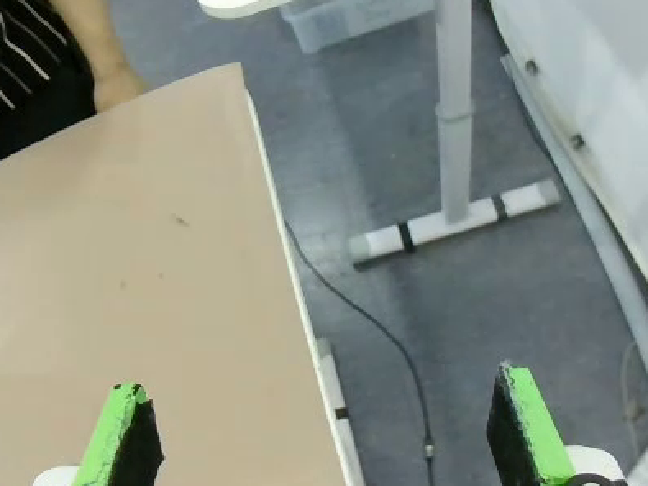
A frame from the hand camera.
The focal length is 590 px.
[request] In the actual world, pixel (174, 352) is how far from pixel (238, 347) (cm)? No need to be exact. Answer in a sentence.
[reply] I get 5 cm.
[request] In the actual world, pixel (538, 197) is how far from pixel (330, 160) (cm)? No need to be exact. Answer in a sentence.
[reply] I get 53 cm.
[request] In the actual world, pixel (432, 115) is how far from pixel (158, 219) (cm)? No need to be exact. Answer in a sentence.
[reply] I get 118 cm.
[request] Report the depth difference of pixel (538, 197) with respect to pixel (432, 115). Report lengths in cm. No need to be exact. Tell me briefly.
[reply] Something like -20 cm.
